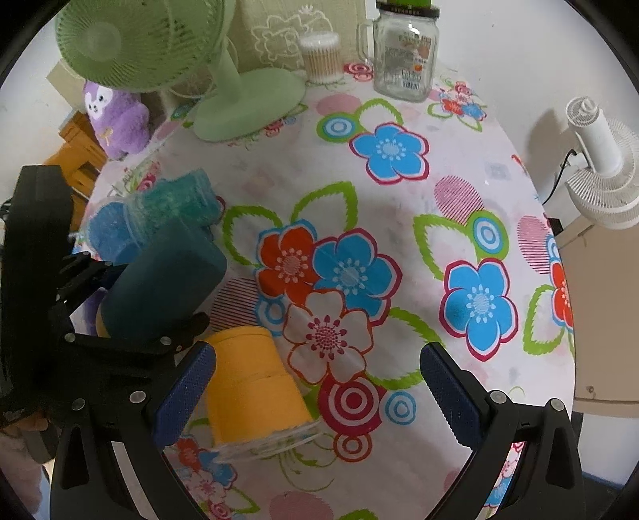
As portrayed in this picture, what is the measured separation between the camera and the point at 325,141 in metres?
0.242

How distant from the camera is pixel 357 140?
0.774 ft

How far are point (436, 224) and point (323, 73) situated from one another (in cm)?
27.1

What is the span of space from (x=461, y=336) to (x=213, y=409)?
0.601 feet

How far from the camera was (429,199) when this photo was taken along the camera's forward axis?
0.203 metres

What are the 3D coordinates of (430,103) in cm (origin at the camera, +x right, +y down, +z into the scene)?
(15.1, -22.7, 24.4)

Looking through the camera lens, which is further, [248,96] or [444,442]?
[248,96]

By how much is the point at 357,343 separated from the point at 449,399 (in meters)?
0.103

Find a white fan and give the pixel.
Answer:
(599, 160)

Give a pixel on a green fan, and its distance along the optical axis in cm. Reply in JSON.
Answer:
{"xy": [224, 80], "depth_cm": 23.3}

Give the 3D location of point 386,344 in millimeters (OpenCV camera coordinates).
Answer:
(52, 53, 174)

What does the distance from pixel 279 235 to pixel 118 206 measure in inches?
7.73

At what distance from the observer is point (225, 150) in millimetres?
264

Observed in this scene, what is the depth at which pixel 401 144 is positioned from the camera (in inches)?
8.92

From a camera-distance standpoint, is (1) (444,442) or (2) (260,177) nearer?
(1) (444,442)

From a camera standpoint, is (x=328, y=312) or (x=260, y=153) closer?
(x=328, y=312)

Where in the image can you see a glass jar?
(403, 52)

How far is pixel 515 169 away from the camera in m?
0.200

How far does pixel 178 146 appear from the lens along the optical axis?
29.0 centimetres

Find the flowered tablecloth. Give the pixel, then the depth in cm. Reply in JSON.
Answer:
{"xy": [399, 240], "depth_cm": 19.6}

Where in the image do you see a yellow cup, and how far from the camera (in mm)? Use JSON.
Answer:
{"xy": [256, 384], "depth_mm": 128}

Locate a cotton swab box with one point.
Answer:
[320,56]

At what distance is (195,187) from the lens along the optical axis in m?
0.185
